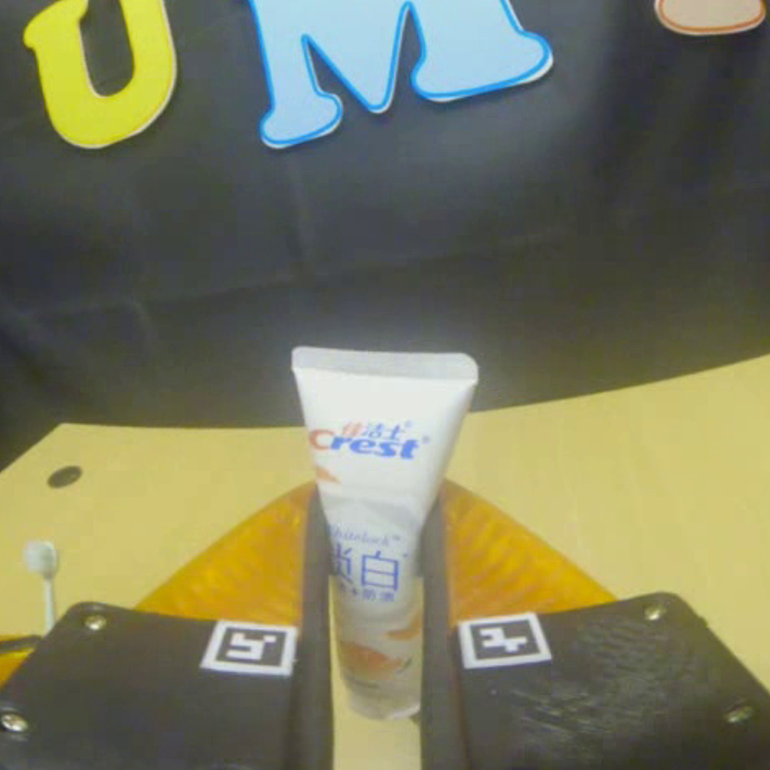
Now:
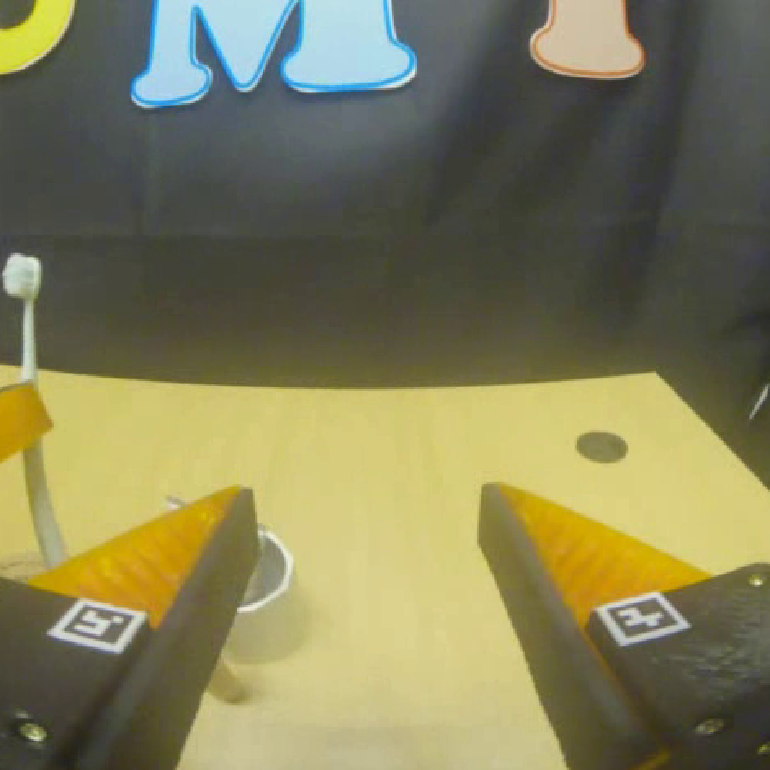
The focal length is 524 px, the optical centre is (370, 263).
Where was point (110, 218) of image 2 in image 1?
[271, 262]
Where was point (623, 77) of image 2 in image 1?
[752, 27]
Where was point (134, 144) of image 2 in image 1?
[277, 186]
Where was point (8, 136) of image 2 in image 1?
[143, 198]
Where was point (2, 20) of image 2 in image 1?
[104, 86]
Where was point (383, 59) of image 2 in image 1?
[516, 52]
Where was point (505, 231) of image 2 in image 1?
[682, 210]
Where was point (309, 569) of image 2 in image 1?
hidden
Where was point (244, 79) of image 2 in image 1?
[376, 99]
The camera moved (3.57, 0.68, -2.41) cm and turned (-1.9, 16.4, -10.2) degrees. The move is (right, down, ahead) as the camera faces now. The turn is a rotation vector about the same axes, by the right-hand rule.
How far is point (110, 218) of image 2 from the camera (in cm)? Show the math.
In image 1: (271, 262)
Lens distortion: too large to triangulate
Depth ≈ 60.3 cm
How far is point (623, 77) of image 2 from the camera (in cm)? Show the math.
In image 1: (752, 27)
Lens distortion: too large to triangulate
Depth ≈ 53.0 cm
